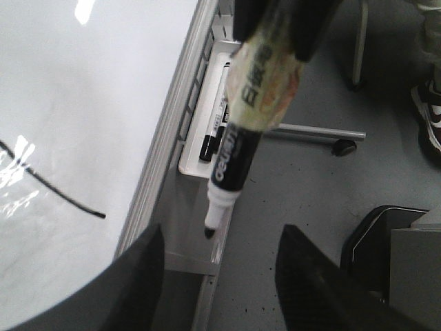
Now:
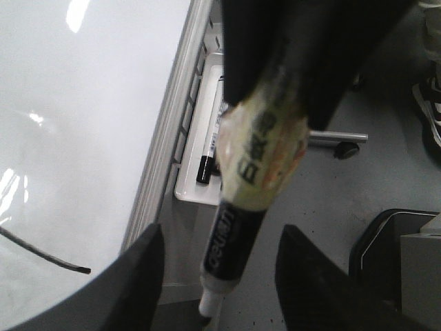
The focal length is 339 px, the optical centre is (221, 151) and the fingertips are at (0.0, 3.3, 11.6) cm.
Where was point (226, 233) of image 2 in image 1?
[231, 149]
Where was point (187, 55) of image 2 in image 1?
[198, 32]
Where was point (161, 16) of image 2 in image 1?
out of view
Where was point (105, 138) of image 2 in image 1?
[121, 102]
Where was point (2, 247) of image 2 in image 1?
[31, 186]
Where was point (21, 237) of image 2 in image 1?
[47, 179]
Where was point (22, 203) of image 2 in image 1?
[49, 150]
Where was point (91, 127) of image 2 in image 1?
[110, 93]
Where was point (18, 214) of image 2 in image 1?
[45, 159]
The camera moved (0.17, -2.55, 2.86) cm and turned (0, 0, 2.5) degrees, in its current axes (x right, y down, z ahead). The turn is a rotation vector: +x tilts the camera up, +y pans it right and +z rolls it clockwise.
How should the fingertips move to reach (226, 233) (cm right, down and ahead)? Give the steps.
Match in image 1: (231, 149)
Lens distortion: small
Corrected for the turn = (231, 149) rotated by (0, 0, -2.5) degrees = (231, 149)
Parallax in y = 149 - 233 = -84 px
Pixels from centre = 149 - 151 = -2 px
Depth = (focal length * move down - pixels from centre * move ahead) / parallax = (339 * (-2.55) - (-2) * 2.86) / (-84) = (-864.45 - (-5.72)) / (-84) = -858.73 / (-84) = 10.2 cm
Right of the camera = (x - centre x) * depth / focal length = (226 - 221) * 10.2 / 339 = 0.2 cm
Down from the camera = (y - centre y) * depth / focal length = (233 - 151) * 10.2 / 339 = 2.5 cm
From the fingertips = (right, down, depth) - fingertips = (0.2, 2.5, 10.2) - (0.0, 3.3, 11.6) = (0.2, -0.8, -1.4) cm
Between the fingers? maybe
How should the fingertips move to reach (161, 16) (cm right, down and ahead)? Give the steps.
Match in image 1: out of view, so can't triangulate
Estimated depth ≈ 27.3 cm
Right of the camera ≈ -4.7 cm
Down from the camera ≈ -10.8 cm
From the fingertips = (right, down, depth) - fingertips = (-4.7, -10.8, 27.3) - (0.0, 3.3, 11.6) = (-4.7, -14.1, 15.7) cm
Between the fingers? no
